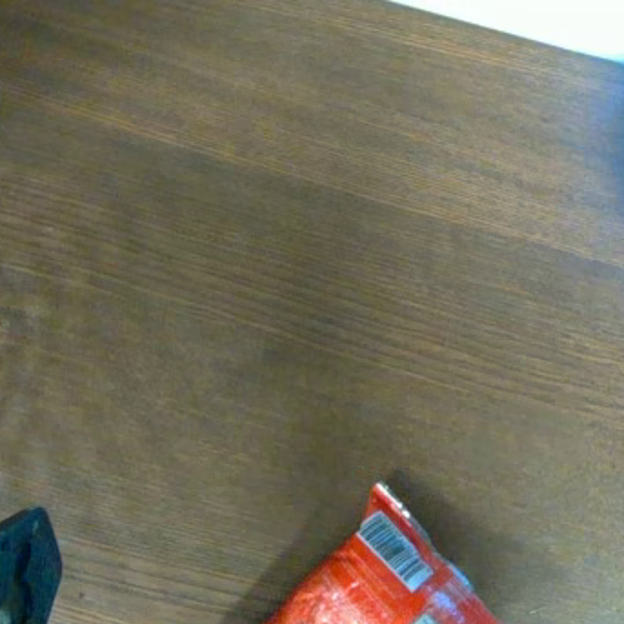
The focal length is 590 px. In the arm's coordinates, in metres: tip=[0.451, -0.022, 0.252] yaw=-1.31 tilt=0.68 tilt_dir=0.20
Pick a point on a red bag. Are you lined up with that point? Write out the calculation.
Red bag: at (384, 601)
Going straight down, the gripper lands at: (328, 483)
Error right in the image ≈ 0.029 m
Error up in the image ≈ -0.056 m
Image right, in the arm's axes = (cos(yaw), sin(yaw)) = (cos(-1.31), sin(-1.31)) = (0.258, -0.966)
Image up, in the arm's axes = (-sin(yaw), cos(yaw)) = (0.966, 0.258)
Move = error right × image right + error up × image up = 0.029 × (0.258, -0.966) + (-0.056) × (0.966, 0.258) = (-0.047, -0.042) m
New position = tip + move = (0.451, -0.022) + (-0.047, -0.042) = (0.404, -0.064) m
Length of the move = √((-0.047)² + (-0.042)²) = 0.063 m
Lined up (within 0.02 m)? 0.063 ≥ 0.02, so no
